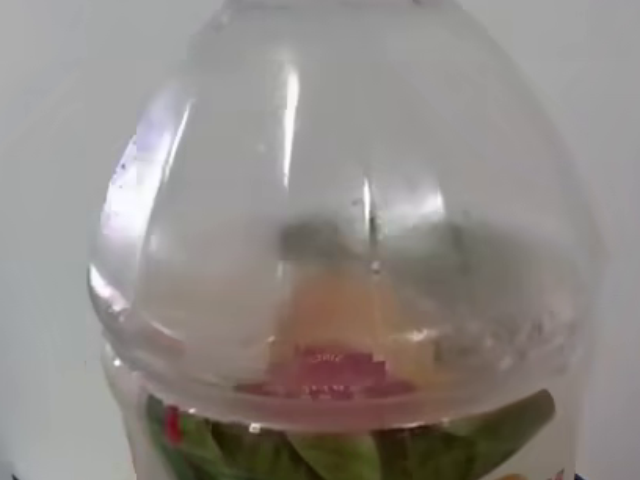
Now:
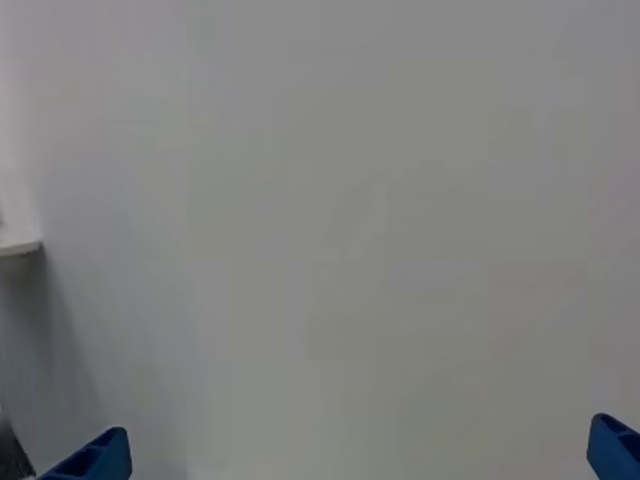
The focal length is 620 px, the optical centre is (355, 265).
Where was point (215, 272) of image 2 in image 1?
[26, 209]
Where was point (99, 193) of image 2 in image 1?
out of view
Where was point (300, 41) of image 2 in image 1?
out of view
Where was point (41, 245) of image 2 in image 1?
out of view
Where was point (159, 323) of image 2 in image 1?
out of view
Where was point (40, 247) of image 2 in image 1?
out of view
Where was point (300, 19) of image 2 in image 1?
out of view
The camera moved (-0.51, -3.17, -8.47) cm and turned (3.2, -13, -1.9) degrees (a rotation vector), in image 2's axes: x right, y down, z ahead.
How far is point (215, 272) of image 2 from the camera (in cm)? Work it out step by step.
Match in image 1: (26, 209)
Lens distortion: small
Without the rotation = (26, 209) rotated by (-3.2, 13, 1.9) degrees = (192, 239)
Parallax in y = 239 − 272 = -33 px
Pixels from centre = 239 − 265 = -26 px
Depth = (focal length × move down − pixels from centre × move ahead) / parallax = (620 × (-3.17) − (-26) × (-8.47)) / (-33) = (-1965.4 − 220.22) / (-33) = -2185.62 / (-33) = 66.2 cm
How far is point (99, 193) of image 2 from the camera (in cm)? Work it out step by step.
Match in image 1: out of view, so can't triangulate
Depth by eye ≈ 85.9 cm
